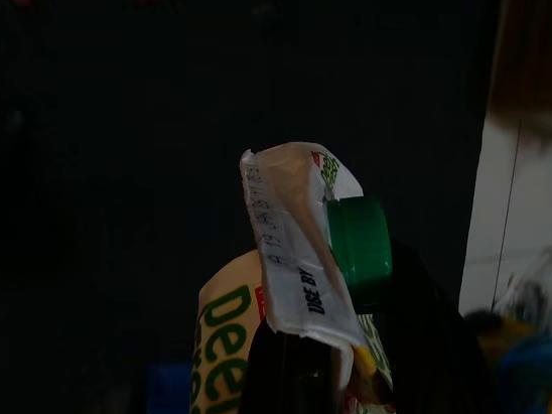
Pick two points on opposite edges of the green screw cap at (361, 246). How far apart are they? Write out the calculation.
Actual size ~ 2.6 cm
Opposite edges: (355, 198), (369, 310)
Size in pixels = sqrt((369 - 355)**2 + (310 - 198)**2) = 113 px
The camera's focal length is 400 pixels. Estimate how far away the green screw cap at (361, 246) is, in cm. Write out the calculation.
Distance = focal length * actual size / size in pixels = 400 * 2.6 / 113 = 9.2 cm
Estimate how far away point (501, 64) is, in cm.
80.5
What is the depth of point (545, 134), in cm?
90.8
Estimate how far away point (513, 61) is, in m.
0.784
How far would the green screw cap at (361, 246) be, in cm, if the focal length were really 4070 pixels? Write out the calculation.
Distance = focal length * actual size / size in pixels = 4070 * 2.6 / 113 = 93.6 cm
